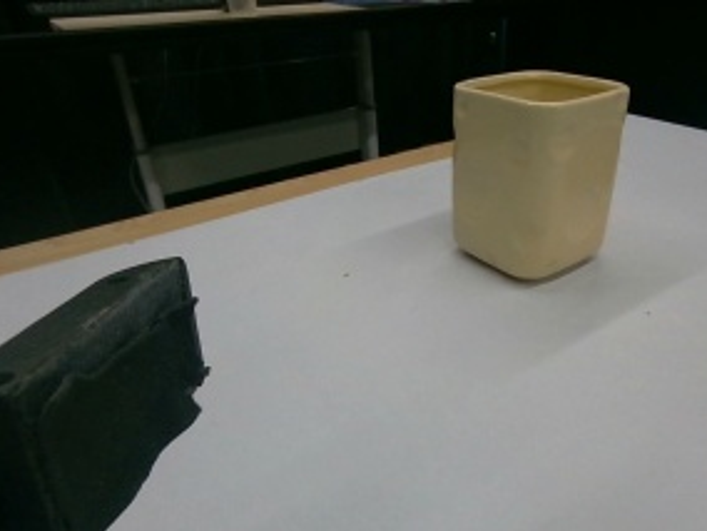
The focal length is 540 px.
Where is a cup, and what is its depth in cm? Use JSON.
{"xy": [538, 118], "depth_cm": 28.1}
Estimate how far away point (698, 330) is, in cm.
29.7
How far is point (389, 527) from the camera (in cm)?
19.4
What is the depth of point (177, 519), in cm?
19.6
